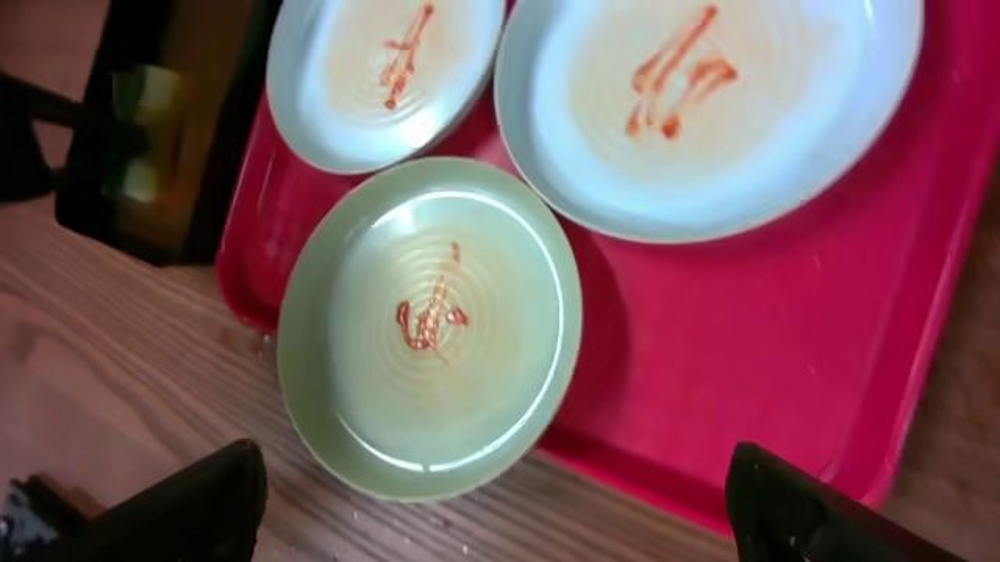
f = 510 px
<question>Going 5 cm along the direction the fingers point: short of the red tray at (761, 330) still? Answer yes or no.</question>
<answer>Yes</answer>
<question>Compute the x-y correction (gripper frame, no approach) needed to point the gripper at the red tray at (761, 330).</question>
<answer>Right 11.9 cm, then down 4.4 cm</answer>
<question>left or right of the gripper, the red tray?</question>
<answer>right</answer>
